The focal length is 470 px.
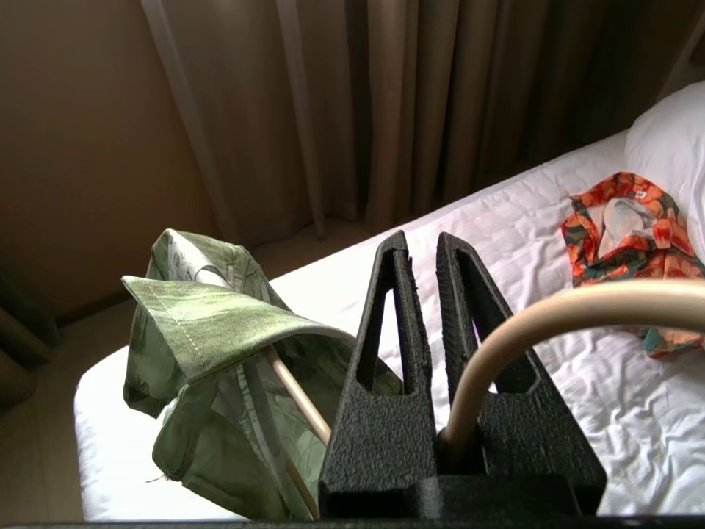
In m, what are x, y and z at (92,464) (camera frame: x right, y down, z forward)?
(-0.418, 0.323, 0.782)

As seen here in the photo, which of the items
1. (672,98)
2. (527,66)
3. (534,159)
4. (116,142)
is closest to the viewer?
(672,98)

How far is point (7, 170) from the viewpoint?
1378mm

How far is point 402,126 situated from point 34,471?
1.558 metres

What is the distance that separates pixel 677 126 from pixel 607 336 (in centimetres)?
54.4

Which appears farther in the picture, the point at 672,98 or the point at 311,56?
the point at 311,56

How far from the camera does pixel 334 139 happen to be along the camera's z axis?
76.03 inches

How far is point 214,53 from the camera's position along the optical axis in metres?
1.580

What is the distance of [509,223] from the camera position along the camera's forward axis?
1069 mm

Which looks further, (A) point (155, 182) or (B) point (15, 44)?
(A) point (155, 182)

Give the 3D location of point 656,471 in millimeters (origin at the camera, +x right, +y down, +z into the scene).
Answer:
(485, 330, 703)

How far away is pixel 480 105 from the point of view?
177.4cm

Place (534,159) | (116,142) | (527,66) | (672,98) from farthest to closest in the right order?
(534,159) → (527,66) → (116,142) → (672,98)

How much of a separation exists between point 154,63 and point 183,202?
1.661 ft

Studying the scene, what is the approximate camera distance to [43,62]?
128.1cm

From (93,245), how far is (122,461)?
1.088 meters

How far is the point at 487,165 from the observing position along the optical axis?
203.0 centimetres

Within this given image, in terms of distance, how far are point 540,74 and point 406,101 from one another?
0.646 m

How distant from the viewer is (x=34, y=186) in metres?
1.440

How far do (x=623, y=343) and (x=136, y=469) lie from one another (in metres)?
0.883

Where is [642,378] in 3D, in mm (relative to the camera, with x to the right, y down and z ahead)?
(528, 209, 810)

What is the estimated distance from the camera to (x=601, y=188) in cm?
105.3

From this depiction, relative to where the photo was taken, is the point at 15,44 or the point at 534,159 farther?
the point at 534,159
